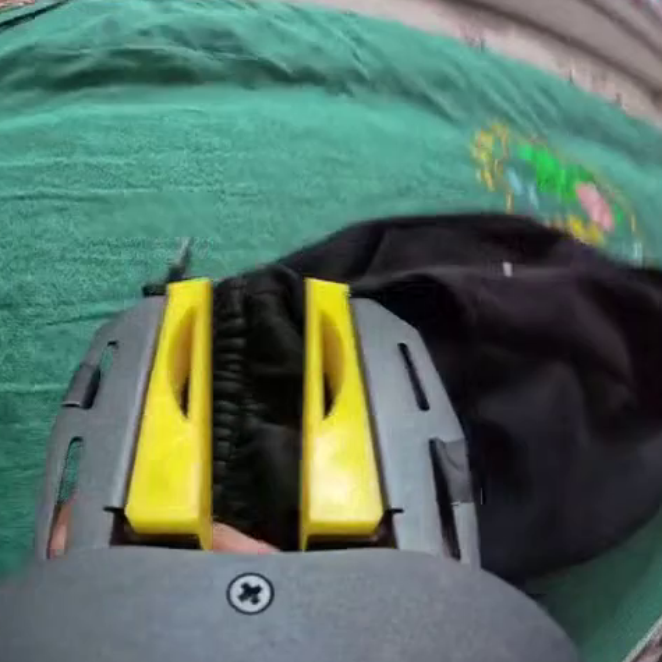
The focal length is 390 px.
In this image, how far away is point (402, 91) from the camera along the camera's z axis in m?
0.516

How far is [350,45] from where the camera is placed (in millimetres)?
518

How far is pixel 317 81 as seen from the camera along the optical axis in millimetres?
469

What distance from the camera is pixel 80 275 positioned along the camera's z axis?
262mm

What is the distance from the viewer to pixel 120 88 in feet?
1.209

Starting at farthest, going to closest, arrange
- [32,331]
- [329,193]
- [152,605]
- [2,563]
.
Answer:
[329,193] → [32,331] → [2,563] → [152,605]

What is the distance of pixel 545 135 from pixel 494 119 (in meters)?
0.133

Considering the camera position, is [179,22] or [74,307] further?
[179,22]

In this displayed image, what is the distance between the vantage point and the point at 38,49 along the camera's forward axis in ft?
1.088

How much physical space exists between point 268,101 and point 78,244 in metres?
0.295

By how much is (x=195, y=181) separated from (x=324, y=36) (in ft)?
1.252

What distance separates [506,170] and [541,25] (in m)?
2.049

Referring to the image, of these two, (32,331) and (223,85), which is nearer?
(32,331)

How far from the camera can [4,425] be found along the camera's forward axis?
205 millimetres

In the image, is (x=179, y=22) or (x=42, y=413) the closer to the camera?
(x=42, y=413)

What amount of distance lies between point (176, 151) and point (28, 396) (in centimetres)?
26.7

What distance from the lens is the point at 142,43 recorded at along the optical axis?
0.381 m

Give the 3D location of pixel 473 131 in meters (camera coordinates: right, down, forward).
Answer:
(0.226, -0.293, 0.534)

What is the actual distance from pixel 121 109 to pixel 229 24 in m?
0.234

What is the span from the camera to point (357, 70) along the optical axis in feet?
1.640

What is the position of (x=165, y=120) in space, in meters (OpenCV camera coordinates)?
(-0.175, -0.229, 0.360)

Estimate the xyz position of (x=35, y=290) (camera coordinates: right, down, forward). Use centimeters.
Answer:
(-22.7, -2.8, 24.5)

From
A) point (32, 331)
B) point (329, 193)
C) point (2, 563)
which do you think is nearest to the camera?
point (2, 563)
